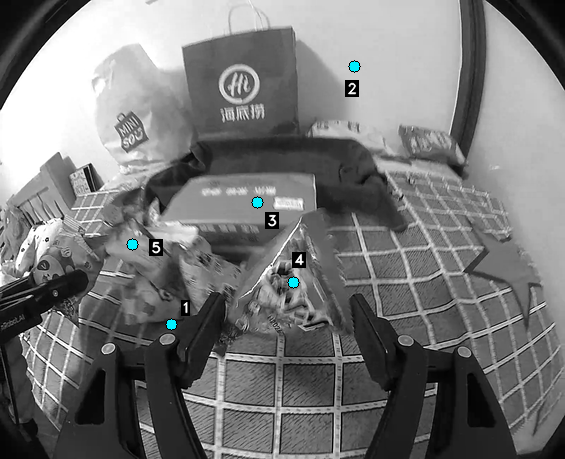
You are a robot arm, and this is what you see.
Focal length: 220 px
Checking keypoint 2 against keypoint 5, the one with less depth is keypoint 5.
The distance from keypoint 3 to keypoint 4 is 12.2 cm.
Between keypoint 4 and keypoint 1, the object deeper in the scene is keypoint 1.
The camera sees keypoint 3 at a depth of 19.4 cm.
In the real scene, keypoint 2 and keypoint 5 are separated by 55.1 cm, point to point.
